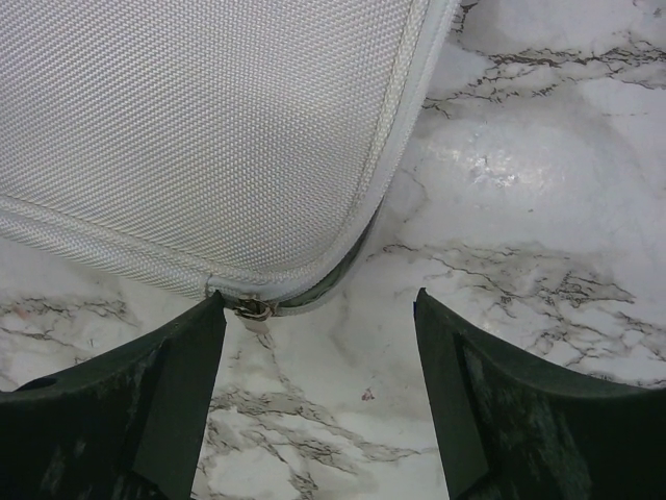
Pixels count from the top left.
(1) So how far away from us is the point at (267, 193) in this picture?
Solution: 130 millimeters
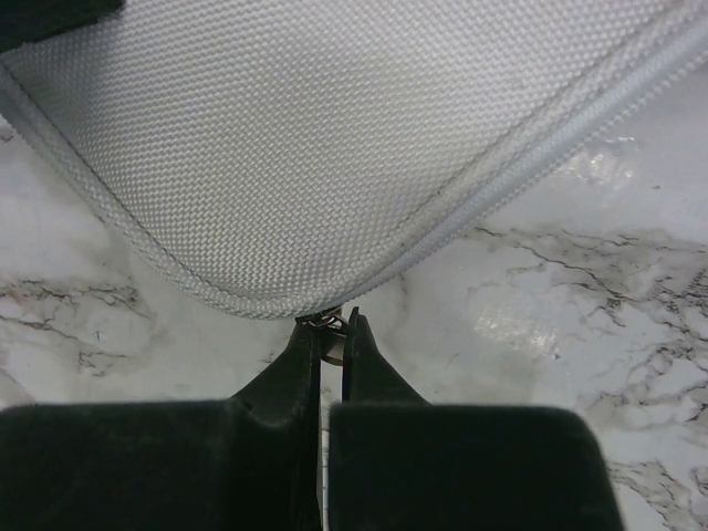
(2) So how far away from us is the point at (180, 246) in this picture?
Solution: 101 millimeters
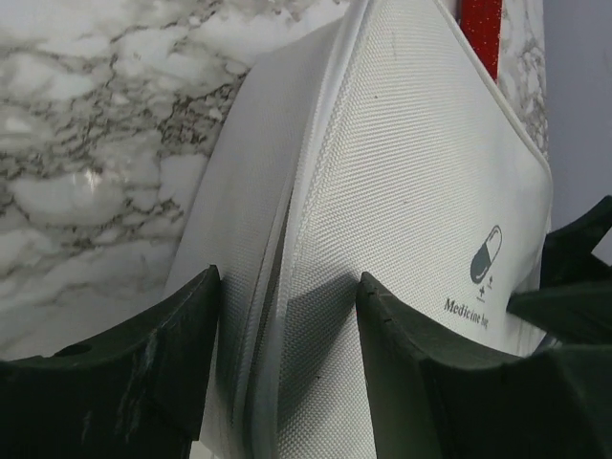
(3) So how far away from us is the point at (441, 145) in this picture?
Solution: 176 millimeters
